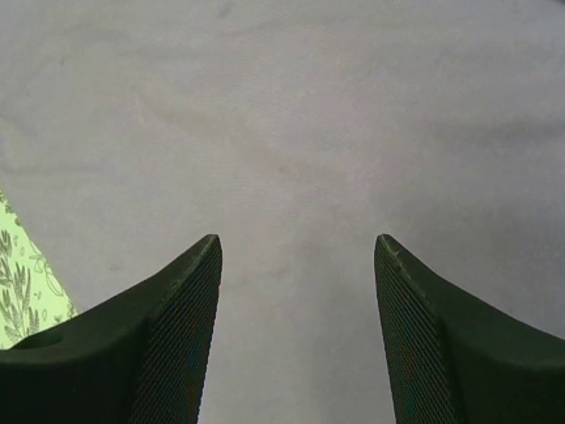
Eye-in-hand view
What distance separates point 207,246 from the camera (meters)?
I'd estimate 0.136 m.
Looking at this photo, what's the depth of point 21,312 (meters)?
0.347 m.
Point 62,122 — depth (meters)?
That's 0.339 m.
distance camera point 342,11
Measure in meters.
That's 0.250 m.
How much distance separates the camera from point 493,139 (meters)?
The depth is 0.213 m.
Depth to point 344,122, please. Measure in meters.
Roughly 0.245 m.
What depth would a depth sensor at the camera report for point 294,329 (meters)?
Looks like 0.250 m.
how far point 493,139 from point 21,312
Measure in meters.
Around 0.309 m, point to point.
